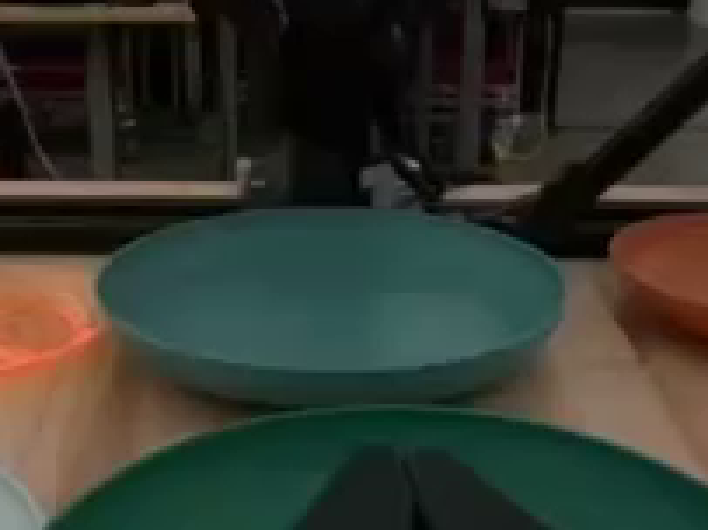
From the viewpoint of this photo, pixel column 626, row 413 is 55.1 cm away.
The camera is separated from pixel column 633, row 294 by 66.4 cm.
Between pixel column 329, row 43 and pixel column 538, row 326, the object deeper in the scene is pixel column 329, row 43.
Pixel column 329, row 280 has a depth from the camera of 67.3 cm.
The distance from pixel column 538, row 326 to pixel column 193, row 197 is 35.6 cm.
The actual distance between pixel column 626, row 413 and pixel column 259, row 116 is close to 32.9 cm.
The scene depth at pixel column 193, row 197 is 84.5 cm.
In camera coordinates, pixel column 259, row 116 has a depth of 75.5 cm.
